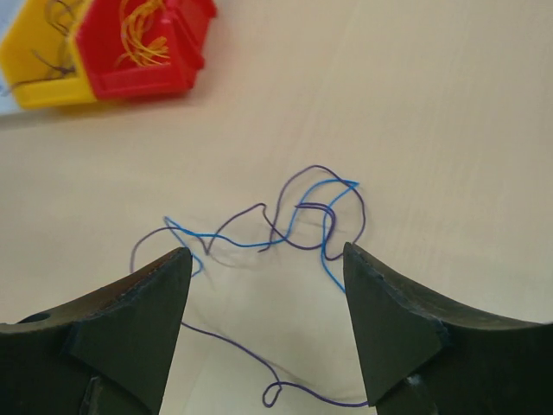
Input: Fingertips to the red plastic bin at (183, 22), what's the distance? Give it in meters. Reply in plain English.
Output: The red plastic bin at (183, 22) lies roughly 0.320 m from the fingertips.
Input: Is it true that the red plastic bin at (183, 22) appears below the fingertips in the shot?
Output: No.
